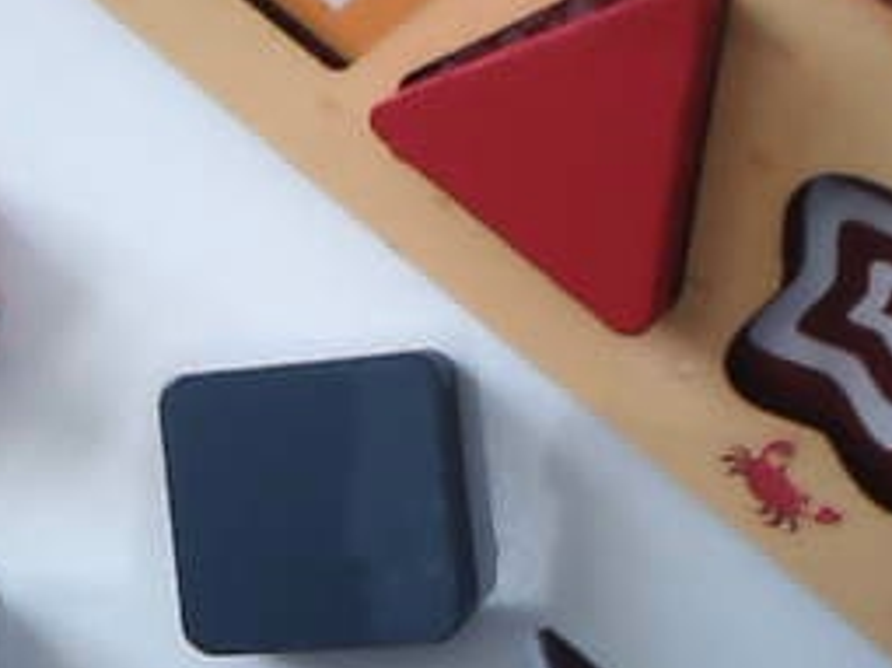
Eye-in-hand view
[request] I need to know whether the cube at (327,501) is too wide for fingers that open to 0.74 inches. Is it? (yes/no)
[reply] Yes.
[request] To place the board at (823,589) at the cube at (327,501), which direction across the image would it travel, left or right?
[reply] left
